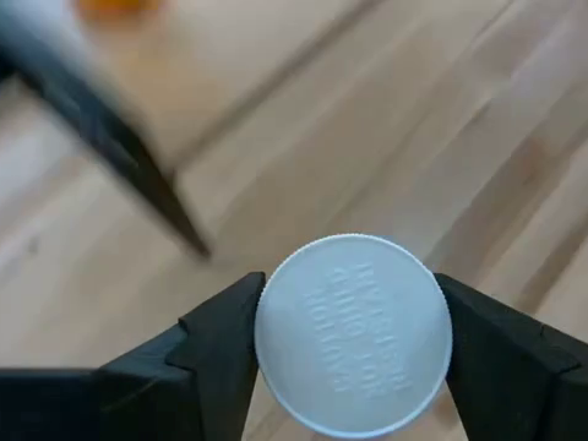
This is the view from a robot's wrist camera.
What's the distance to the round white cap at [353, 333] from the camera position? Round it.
9cm
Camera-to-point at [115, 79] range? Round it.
32cm
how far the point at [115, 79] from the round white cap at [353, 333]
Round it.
31cm
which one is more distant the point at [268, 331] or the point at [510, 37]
the point at [510, 37]
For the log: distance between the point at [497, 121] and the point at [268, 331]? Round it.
31cm
